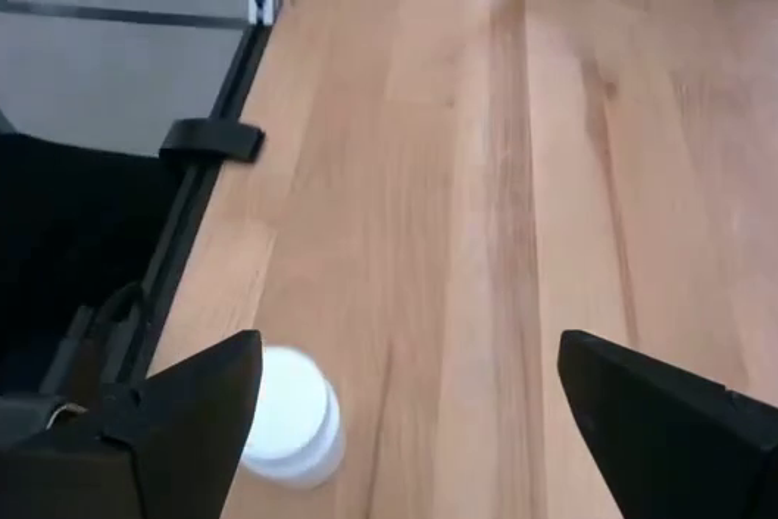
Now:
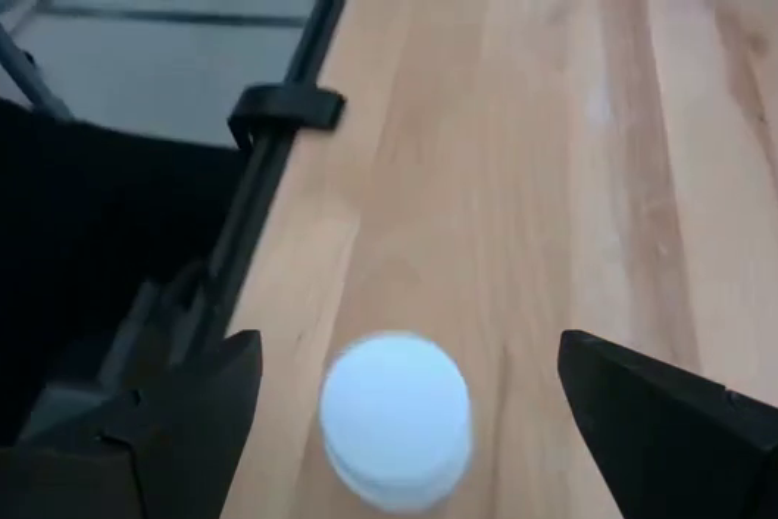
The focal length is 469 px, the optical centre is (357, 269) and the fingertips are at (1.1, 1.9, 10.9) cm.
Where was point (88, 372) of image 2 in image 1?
[30, 385]
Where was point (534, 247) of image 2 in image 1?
[420, 262]
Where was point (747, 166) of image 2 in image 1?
[593, 194]
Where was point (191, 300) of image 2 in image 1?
[127, 316]
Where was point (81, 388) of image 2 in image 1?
[26, 399]
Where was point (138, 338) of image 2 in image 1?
[76, 354]
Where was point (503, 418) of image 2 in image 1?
[386, 406]
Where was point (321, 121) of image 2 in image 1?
[242, 154]
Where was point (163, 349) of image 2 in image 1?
[100, 362]
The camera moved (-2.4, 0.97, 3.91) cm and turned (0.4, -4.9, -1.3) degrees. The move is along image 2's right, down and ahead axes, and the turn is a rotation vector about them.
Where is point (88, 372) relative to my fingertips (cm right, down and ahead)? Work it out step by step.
Match in image 1: (30, 385)
Lens distortion: small
With the camera's turn undone = (30, 385) rotated by (-0.4, 4.9, 1.3) degrees = (84, 376)
Parallax in x = 84 - 88 = -4 px, too small to triangulate
Depth ≈ 15.2 cm
Right of the camera = (x - centre x) × depth / focal length = (88 - 357) × 15.2 / 469 = -8.7 cm
Down from the camera = (y - centre y) × depth / focal length = (372 - 269) × 15.2 / 469 = 3.3 cm
Offset = (right, down, depth) - fingertips = (-8.7, 3.3, 15.2) - (1.1, 1.9, 10.9) = (-9.8, 1.4, 4.3) cm
Between the fingers? no
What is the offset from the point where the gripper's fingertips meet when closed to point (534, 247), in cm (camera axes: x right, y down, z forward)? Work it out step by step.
Match in image 1: (420, 262)
Lens distortion: small
With the camera's turn undone = (420, 262) rotated by (-0.4, 4.9, 1.3) degrees = (462, 267)
Parallax in x = 462 - 534 = -72 px
Pixels from centre = 462 - 357 = 105 px
Depth = (focal length × move right - pixels from centre × move ahead) / parallax = (469 × (-2.4) - 105 × 3.91) / (-72) = (-1125.6 - 410.55) / (-72) = -1536.15 / (-72) = 21.3 cm
Right of the camera = (x - centre x) × depth / focal length = (534 - 357) × 21.3 / 469 = 8.0 cm
Down from the camera = (y - centre y) × depth / focal length = (247 - 269) × 21.3 / 469 = -1.0 cm
Offset = (right, down, depth) - fingertips = (8.0, -1.0, 21.3) - (1.1, 1.9, 10.9) = (6.9, -2.9, 10.4) cm
Between the fingers? no
